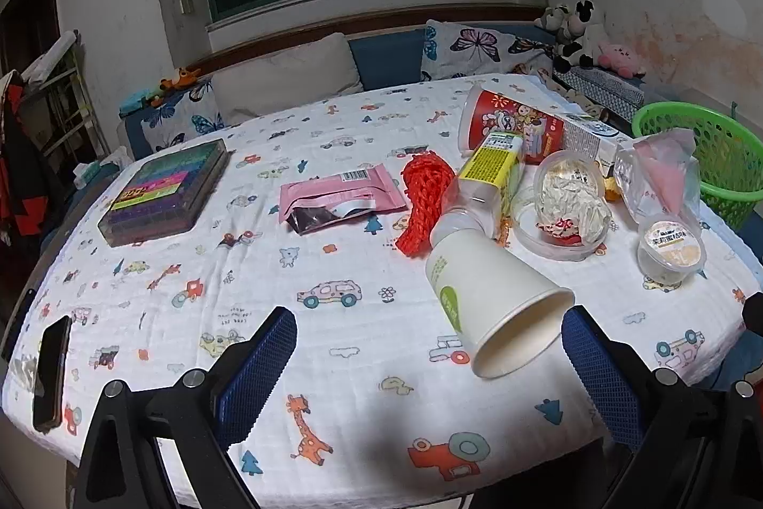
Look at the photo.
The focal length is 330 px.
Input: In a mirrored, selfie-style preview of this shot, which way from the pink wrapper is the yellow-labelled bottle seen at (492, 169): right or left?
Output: Left
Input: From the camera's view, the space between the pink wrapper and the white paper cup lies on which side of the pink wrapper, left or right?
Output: Right
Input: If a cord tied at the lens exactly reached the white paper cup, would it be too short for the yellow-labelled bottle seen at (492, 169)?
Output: Yes
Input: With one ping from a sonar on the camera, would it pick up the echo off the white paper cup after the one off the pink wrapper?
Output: No
